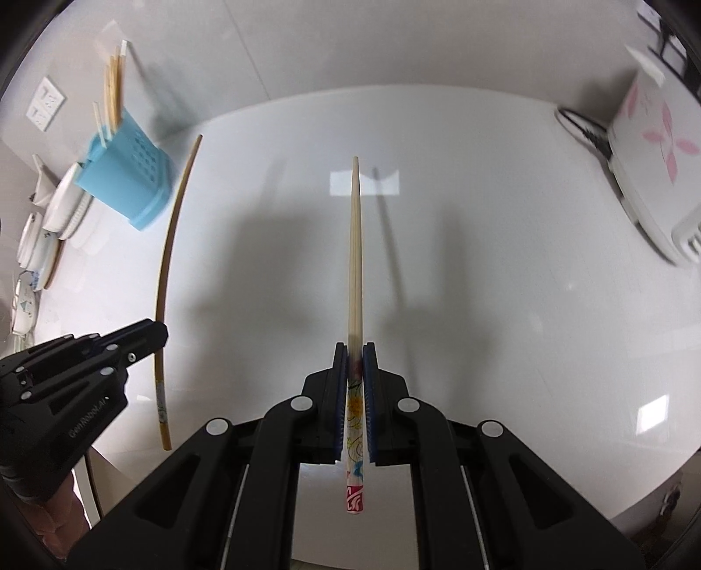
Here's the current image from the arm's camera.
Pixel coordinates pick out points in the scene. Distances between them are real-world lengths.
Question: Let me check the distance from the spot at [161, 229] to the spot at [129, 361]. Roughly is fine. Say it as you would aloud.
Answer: twenty-two centimetres

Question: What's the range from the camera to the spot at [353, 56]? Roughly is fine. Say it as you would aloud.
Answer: twenty-four centimetres

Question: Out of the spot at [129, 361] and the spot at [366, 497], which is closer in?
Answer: the spot at [129, 361]

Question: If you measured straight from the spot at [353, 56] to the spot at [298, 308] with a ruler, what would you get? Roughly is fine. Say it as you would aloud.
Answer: thirty-one centimetres

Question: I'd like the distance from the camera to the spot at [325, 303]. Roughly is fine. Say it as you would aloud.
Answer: twenty-one centimetres

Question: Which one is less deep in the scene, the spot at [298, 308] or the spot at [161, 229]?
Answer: the spot at [298, 308]

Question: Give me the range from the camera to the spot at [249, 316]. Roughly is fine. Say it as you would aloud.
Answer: twenty-two centimetres

